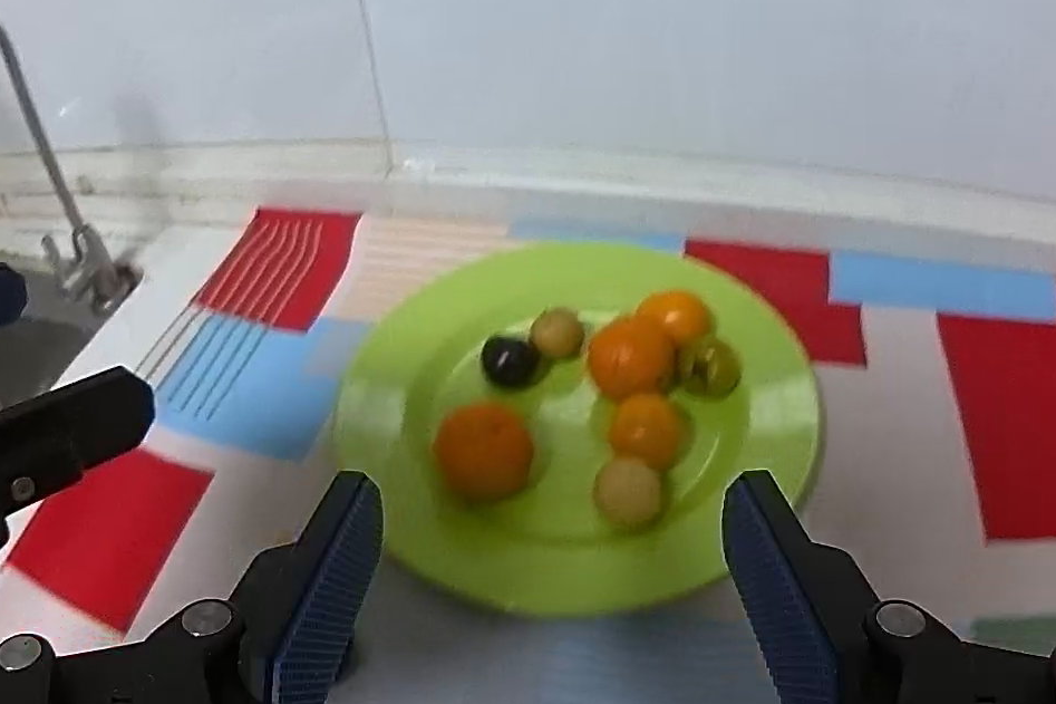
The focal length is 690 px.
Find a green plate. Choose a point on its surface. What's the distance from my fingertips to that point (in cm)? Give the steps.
Where the fingertips would meet: at (557, 487), depth ≈ 12.9 cm
Green plate: at (544, 555), depth ≈ 25.0 cm
Ahead = object depth - fingertip depth = 25.0 - 12.9 = 12.1 cm
Right of the fingertips ≈ -0.4 cm
Down from the fingertips ≈ 6.2 cm
Total distance = √(ahead² + right² + down²) = √(12.1² + (-0.4)² + 6.2²) = 13.6 cm
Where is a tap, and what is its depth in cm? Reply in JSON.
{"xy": [93, 272], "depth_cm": 41.5}
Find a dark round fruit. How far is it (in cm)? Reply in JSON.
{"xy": [507, 358], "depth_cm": 31.5}
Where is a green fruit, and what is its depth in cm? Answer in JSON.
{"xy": [706, 364], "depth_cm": 30.0}
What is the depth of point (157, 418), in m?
0.32
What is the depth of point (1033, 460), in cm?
26.9
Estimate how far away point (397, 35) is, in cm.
36.8
